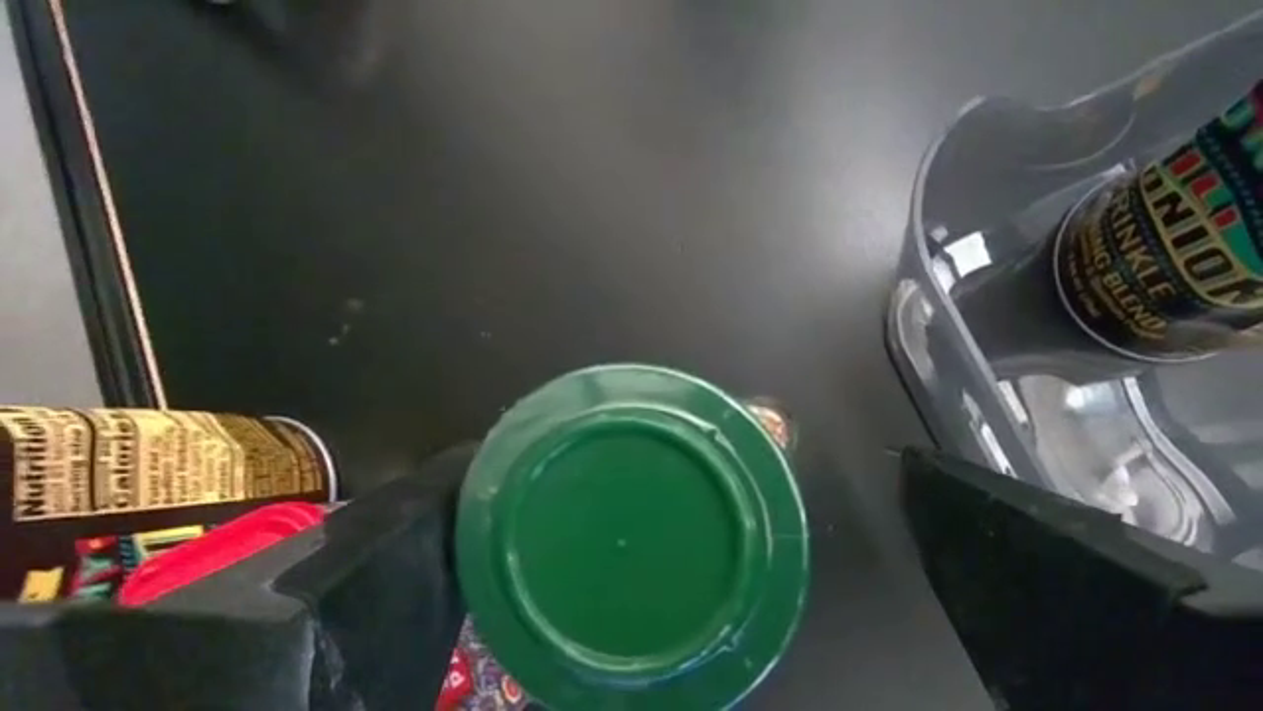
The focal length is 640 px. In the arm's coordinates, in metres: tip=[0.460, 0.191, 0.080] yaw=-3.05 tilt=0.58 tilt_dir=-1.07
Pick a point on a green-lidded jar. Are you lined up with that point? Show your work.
Green-lidded jar: pixel (632, 534)
Spot straight below the gripper: (700, 466)
Gap right in the picture ~ -0.003 m
Gap up in the picture ~ -0.009 m
Picture right, in the arm's axes = (cos(yaw), sin(yaw)) = (cos(-3.05), sin(-3.05)) = (-0.996, -0.091)
Picture up, in the arm's axes = (-sin(yaw), cos(yaw)) = (0.091, -0.996)
Move = gap right * picture right + gap up * picture up = -0.003 * (-0.996, -0.091) + (-0.009) * (0.091, -0.996) = (0.002, 0.009) m
Goal = tip + move = (0.460, 0.191) + (0.002, 0.009) = (0.462, 0.200) m
Length of the move = sqrt(0.002**2 + 0.009**2) = 0.009 m
Lined up (within 0.02 m)? 0.009 < 0.02, so yes
